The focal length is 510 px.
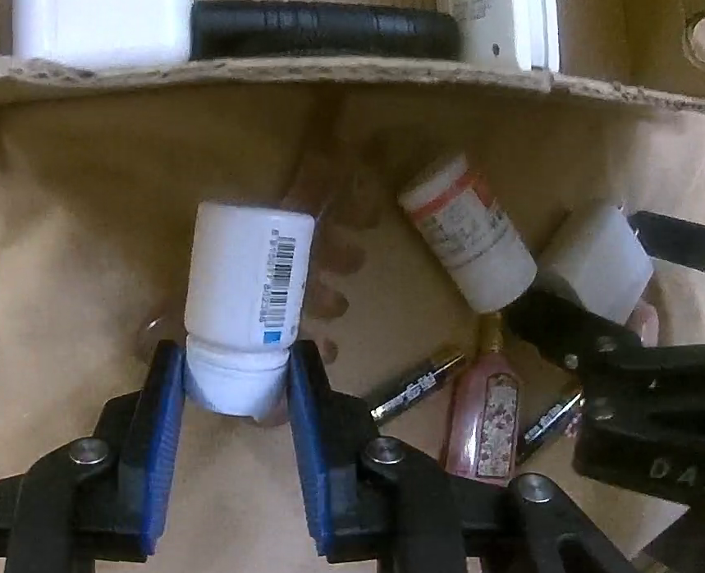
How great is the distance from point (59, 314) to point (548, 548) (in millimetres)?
117

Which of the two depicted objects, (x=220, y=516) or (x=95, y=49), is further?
(x=220, y=516)

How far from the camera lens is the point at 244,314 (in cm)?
10.4

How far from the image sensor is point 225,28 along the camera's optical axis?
0.341 feet

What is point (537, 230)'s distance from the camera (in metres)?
0.160

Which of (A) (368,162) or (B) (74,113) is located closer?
(B) (74,113)

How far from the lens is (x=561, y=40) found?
155 millimetres

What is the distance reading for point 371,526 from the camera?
0.228ft

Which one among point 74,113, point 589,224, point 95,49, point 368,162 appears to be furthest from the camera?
point 589,224

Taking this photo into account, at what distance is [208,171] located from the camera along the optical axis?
0.124 m

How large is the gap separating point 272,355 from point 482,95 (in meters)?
0.104

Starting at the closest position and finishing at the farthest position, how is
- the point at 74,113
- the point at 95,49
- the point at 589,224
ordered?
the point at 95,49, the point at 74,113, the point at 589,224

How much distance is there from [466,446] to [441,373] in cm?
2.6

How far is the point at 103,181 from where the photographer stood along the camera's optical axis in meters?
0.114

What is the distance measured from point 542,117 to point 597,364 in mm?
83

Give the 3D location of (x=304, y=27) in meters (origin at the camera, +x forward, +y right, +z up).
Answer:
(0.113, -0.010, 0.063)

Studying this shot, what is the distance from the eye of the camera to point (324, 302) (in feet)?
0.444

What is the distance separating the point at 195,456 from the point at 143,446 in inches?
2.08

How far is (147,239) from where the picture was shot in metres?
0.119

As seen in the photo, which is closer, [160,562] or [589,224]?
[160,562]

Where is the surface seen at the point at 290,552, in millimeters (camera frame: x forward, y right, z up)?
(135, -14, -79)

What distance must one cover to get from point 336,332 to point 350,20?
8.3 centimetres

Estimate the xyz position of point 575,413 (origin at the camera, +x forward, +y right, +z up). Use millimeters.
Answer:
(168, 83, -47)
